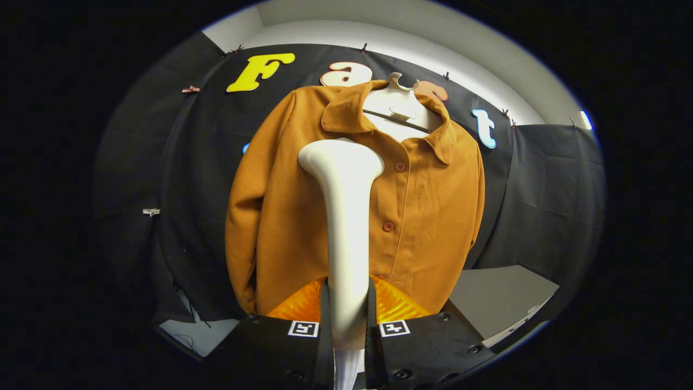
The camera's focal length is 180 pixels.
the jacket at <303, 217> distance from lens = 226 mm
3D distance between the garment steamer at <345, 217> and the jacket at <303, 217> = 119 mm
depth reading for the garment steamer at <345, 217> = 123 mm
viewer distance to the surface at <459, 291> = 294 mm
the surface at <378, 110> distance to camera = 248 mm
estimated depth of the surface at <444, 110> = 244 mm
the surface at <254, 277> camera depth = 237 mm
